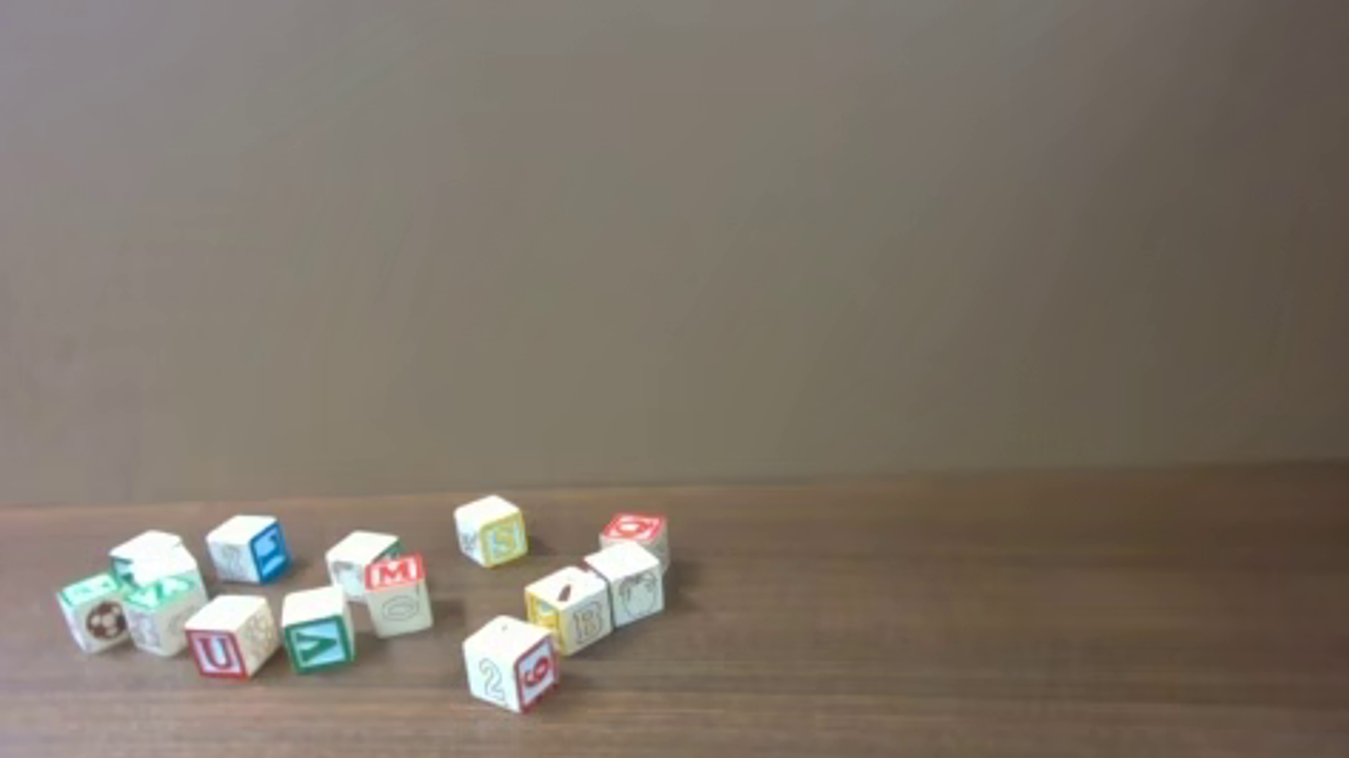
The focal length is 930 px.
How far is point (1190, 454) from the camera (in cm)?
60.0
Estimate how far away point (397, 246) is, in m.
0.590
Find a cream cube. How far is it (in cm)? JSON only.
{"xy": [509, 651], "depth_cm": 41.5}
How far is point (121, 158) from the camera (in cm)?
58.1
